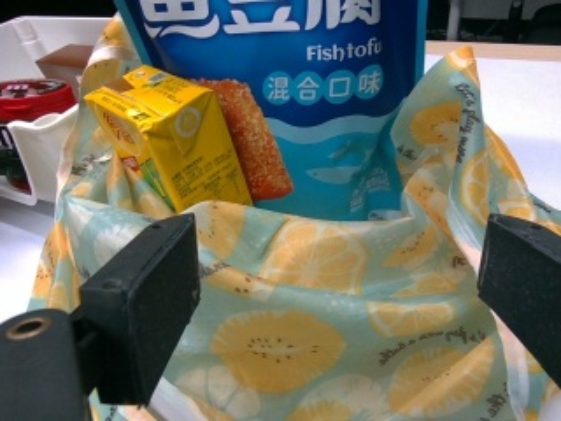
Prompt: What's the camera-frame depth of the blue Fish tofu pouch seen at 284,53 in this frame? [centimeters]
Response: It's 18 centimeters away.

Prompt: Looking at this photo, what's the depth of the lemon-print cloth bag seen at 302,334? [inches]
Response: It's roughly 5 inches from the lens.

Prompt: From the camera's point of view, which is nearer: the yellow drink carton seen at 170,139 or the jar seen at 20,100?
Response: The yellow drink carton is in front.

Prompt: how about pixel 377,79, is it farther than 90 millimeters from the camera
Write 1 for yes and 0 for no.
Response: 1

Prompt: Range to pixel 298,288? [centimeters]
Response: About 14 centimeters.

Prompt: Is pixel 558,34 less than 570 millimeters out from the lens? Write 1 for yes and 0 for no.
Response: 0

